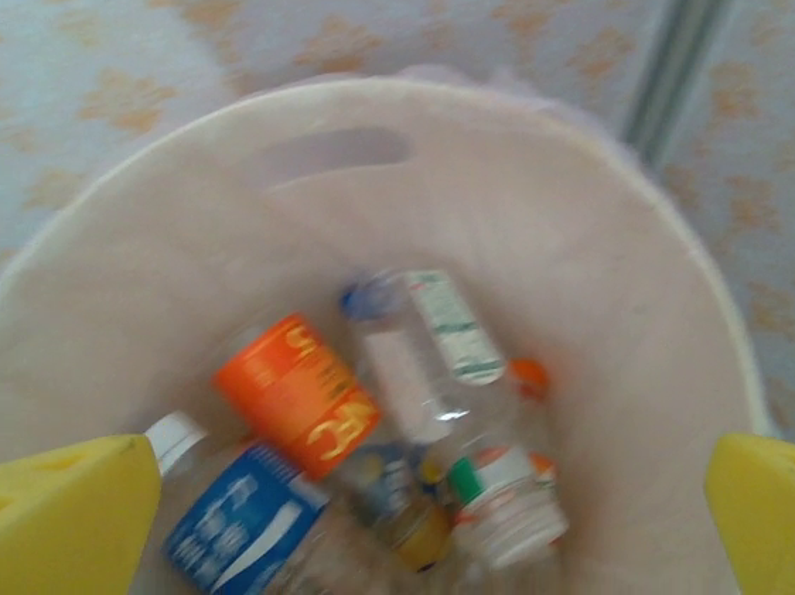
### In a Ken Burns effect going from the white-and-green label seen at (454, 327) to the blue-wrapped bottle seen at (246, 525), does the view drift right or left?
left

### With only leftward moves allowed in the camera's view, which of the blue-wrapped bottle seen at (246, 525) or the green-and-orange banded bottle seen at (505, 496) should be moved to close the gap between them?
the green-and-orange banded bottle

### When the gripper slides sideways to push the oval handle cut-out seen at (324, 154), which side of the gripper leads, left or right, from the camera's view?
left

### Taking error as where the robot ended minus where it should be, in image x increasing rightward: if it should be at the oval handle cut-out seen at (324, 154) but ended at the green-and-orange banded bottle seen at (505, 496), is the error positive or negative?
positive

